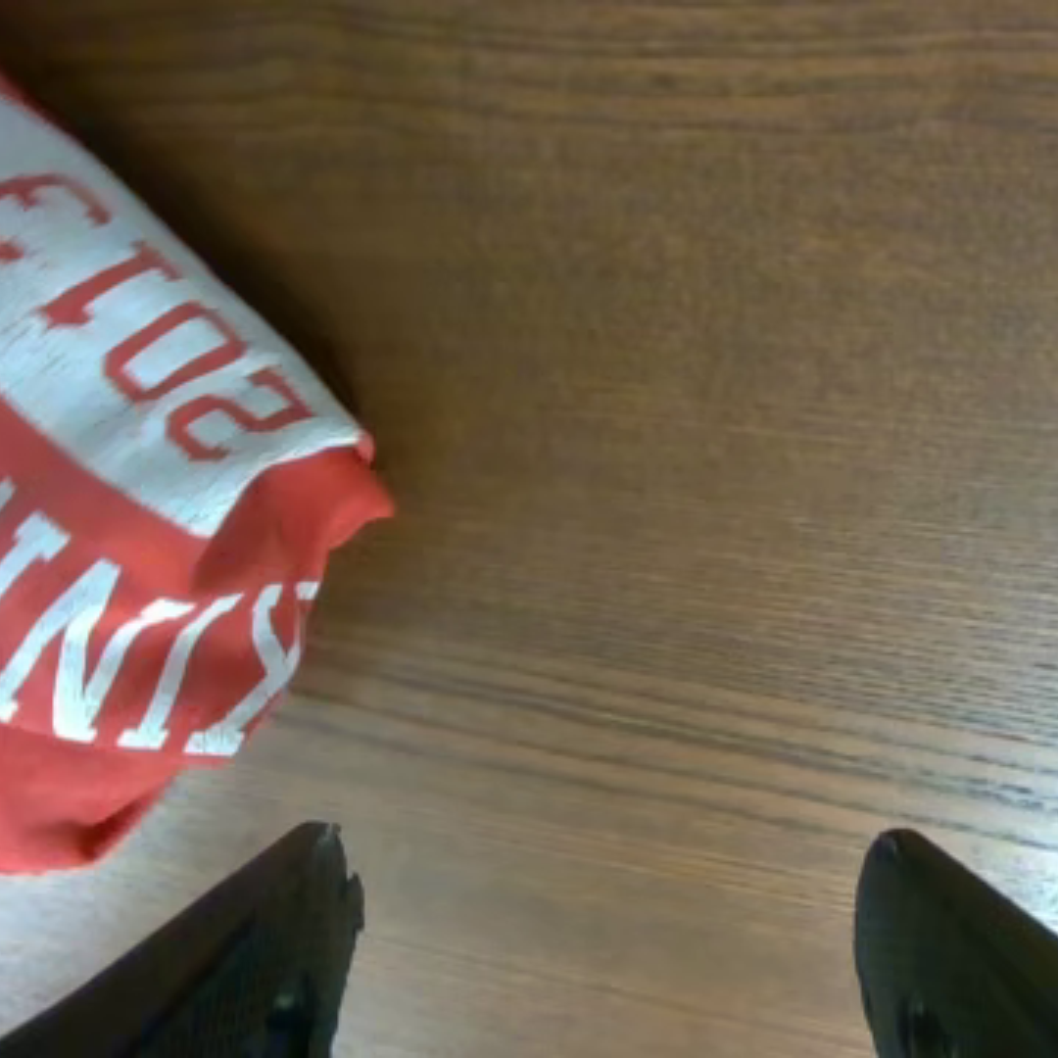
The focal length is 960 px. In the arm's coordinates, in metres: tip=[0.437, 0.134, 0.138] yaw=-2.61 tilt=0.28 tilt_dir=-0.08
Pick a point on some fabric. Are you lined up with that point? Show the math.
Fabric: at (27, 486)
Going straight down, the gripper lands at: (746, 515)
Gap right in the image: about -0.129 m
Gap up in the image: about 0.018 m
Image right, in the arm's axes = (cos(yaw), sin(yaw)) = (cos(-2.61), sin(-2.61)) = (-0.862, -0.507)
Image up, in the arm's axes = (-sin(yaw), cos(yaw)) = (0.507, -0.862)
Move = gap right * image right + gap up * image up = -0.129 * (-0.862, -0.507) + 0.018 * (0.507, -0.862) = (0.120, 0.050) m
Target = tip + move = (0.437, 0.134) + (0.120, 0.050) = (0.557, 0.184) m
Length of the move = sqrt(0.120^2 + 0.050^2) = 0.130 m
Lined up (within 0.02 m)? 0.130 >= 0.02, so no
